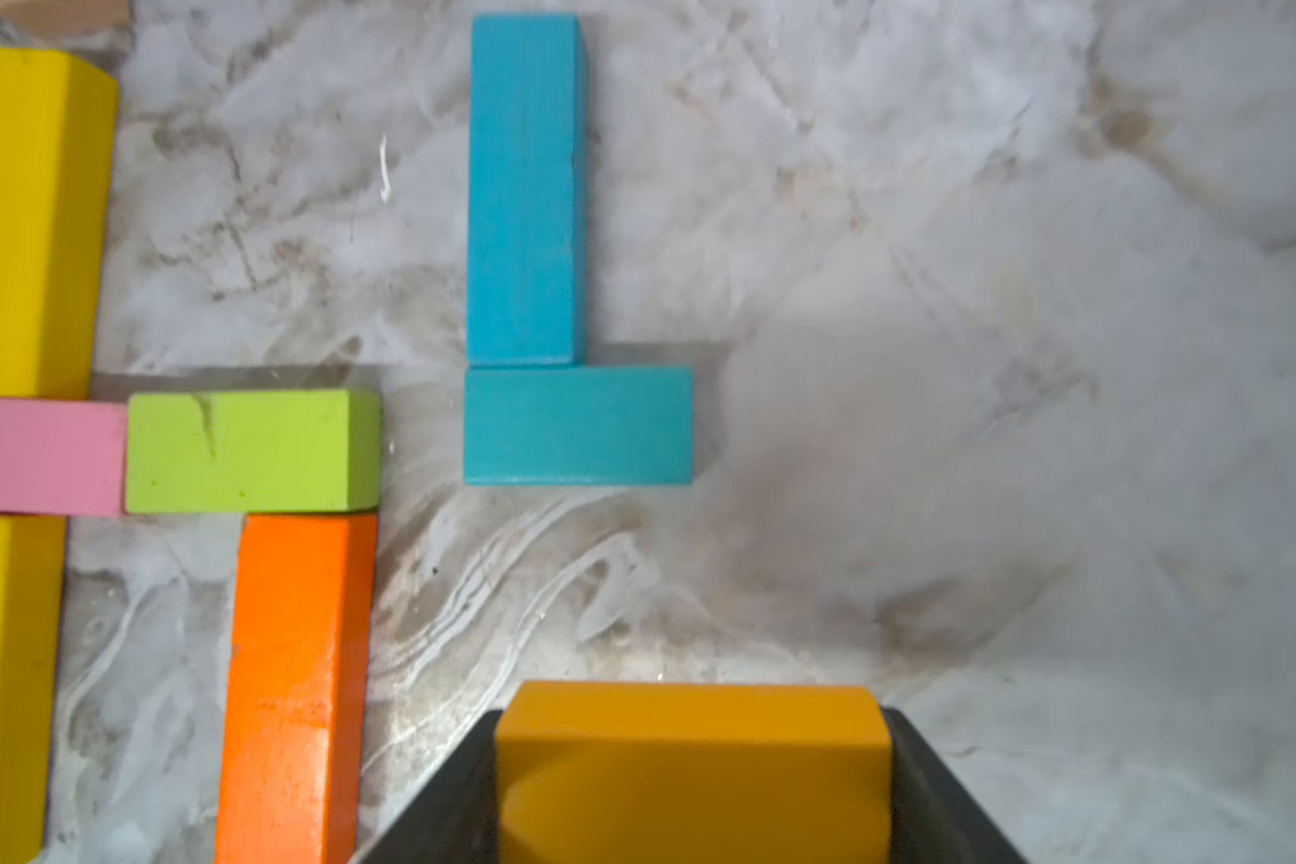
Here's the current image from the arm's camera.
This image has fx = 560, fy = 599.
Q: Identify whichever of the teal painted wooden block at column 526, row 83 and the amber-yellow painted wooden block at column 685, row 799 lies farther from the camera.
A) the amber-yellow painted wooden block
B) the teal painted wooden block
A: B
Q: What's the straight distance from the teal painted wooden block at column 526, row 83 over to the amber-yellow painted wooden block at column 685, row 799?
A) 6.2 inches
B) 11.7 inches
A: A
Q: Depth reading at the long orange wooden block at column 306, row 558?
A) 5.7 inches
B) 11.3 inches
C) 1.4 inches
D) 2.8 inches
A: A
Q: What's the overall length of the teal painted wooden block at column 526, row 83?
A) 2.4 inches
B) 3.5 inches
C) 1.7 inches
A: B
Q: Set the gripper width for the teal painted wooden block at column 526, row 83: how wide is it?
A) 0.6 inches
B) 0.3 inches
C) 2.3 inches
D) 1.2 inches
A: D
